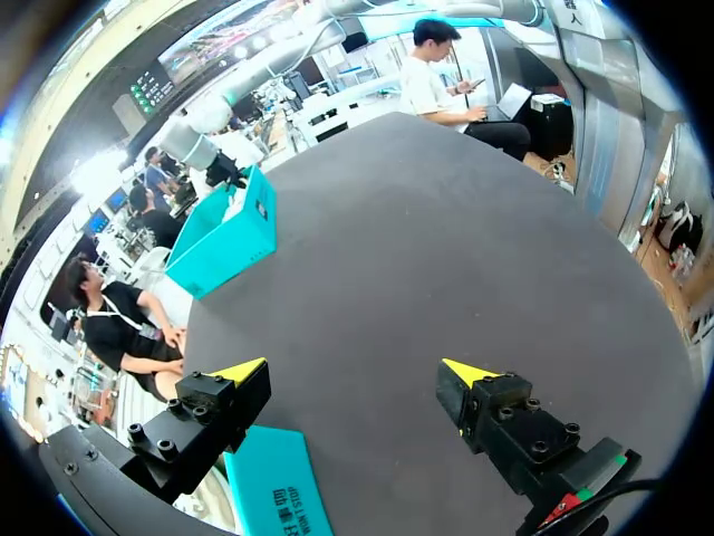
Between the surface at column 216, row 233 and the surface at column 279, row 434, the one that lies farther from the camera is the surface at column 216, row 233.
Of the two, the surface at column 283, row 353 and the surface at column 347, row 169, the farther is the surface at column 347, row 169.
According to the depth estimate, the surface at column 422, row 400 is 25.2 cm from the camera.
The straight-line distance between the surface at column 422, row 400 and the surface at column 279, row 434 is 18.2 cm.
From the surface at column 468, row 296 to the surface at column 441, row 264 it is 7.3 cm.
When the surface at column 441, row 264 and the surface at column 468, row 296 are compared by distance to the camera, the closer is the surface at column 468, row 296.
